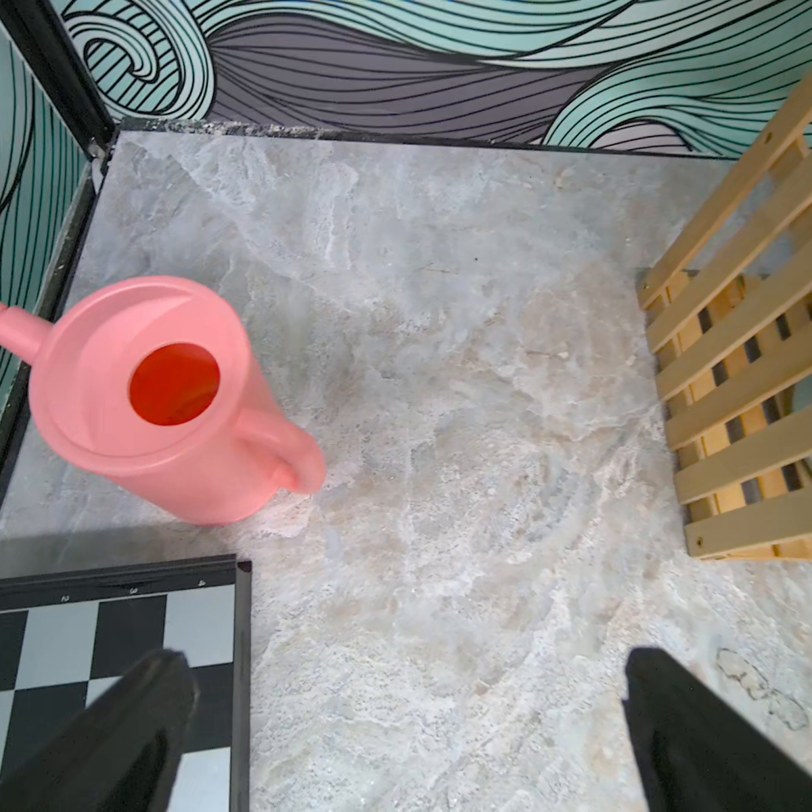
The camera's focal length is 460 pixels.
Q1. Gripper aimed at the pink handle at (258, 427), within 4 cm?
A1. no

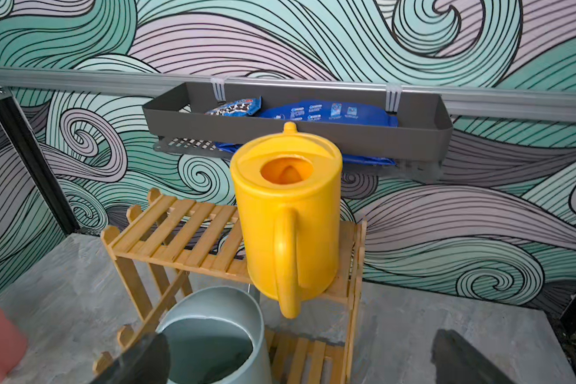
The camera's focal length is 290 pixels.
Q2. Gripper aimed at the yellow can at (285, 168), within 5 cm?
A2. yes

